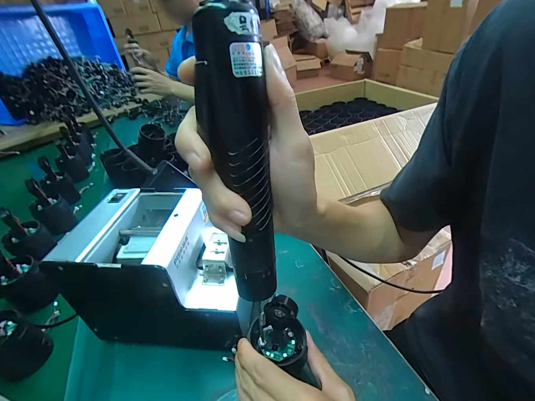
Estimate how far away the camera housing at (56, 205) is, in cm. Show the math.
Edge pixels: (25, 181), (76, 225)
Real span ≈ 13.1 cm
Apparent span = √((76 − 25)² + (225 − 181)²) = 67 px
Focal length ≈ 270 px
Depth = focal length × real span ÷ apparent span = 270 × 13.1 ÷ 67 = 52.8 cm
